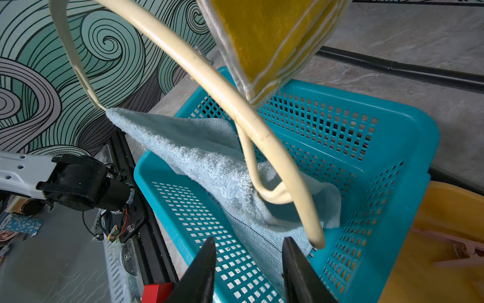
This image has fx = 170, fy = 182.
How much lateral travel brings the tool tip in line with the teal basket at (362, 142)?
right by 6.2 inches
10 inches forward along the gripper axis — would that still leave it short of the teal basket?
nope
